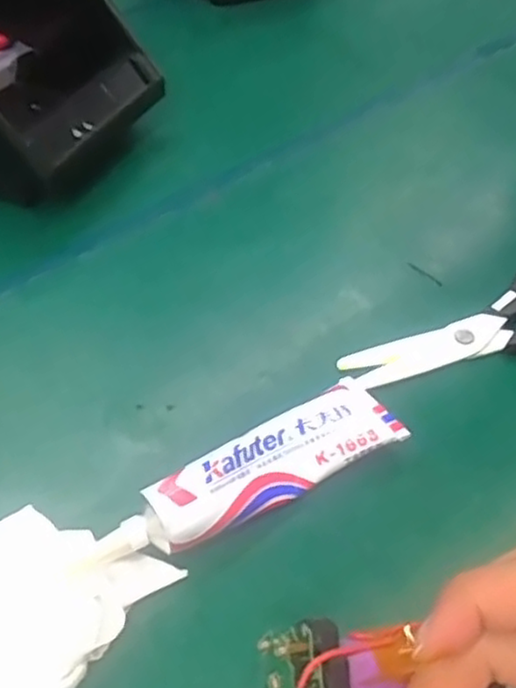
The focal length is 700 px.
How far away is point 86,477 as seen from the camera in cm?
35.8

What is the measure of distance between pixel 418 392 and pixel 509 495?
0.068 metres

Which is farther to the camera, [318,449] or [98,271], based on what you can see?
[98,271]

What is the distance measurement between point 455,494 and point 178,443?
14.3cm

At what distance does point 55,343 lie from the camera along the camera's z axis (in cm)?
41.3

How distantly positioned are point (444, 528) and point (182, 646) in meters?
0.134

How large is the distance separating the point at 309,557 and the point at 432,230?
0.256 meters

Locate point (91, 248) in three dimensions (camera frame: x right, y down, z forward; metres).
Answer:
(-0.113, -0.065, 0.471)

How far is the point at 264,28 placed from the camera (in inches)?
27.64

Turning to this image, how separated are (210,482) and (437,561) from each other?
0.362 ft

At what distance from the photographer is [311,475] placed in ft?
1.130

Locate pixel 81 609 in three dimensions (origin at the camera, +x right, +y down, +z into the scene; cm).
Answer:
(-7.5, 11.3, 29.8)

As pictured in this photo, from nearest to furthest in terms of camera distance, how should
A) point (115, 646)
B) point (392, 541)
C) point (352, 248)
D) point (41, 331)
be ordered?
point (115, 646), point (392, 541), point (41, 331), point (352, 248)

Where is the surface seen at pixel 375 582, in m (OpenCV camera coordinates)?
(0.053, 0.107, 0.318)

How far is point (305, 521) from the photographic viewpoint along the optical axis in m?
0.336

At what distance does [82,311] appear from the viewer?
43.1 centimetres

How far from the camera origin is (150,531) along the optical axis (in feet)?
1.032

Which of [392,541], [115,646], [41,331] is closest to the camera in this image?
[115,646]

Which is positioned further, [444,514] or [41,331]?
[41,331]

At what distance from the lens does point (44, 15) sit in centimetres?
55.0

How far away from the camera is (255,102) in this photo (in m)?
0.604

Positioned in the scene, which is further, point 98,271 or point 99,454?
point 98,271

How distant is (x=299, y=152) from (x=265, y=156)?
26 mm
